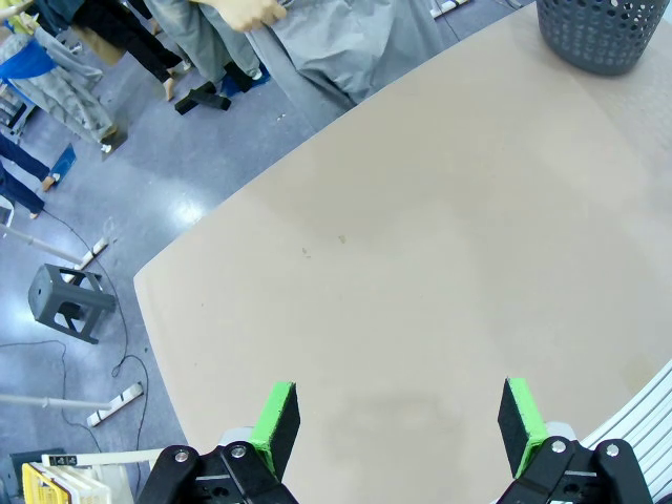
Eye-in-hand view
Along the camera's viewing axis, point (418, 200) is 51.1 centimetres out.
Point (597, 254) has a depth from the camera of 40.6 centimetres.
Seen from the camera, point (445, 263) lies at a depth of 47.3 centimetres.
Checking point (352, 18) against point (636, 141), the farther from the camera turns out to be point (352, 18).
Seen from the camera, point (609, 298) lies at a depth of 38.6 centimetres.
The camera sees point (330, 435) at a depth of 45.6 centimetres.
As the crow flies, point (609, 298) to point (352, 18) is 63.7 centimetres.
